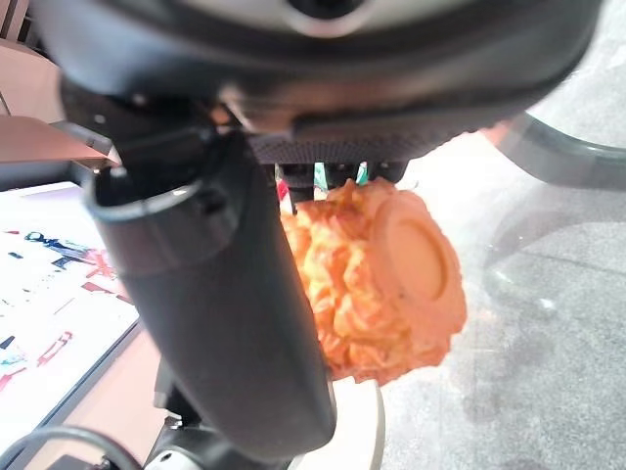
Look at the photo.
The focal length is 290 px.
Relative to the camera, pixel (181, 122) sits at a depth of 4.9 cm.
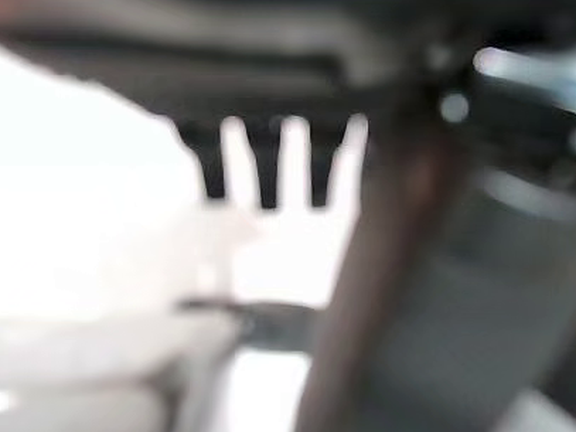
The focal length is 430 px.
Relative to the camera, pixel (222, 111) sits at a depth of 7.0 cm.
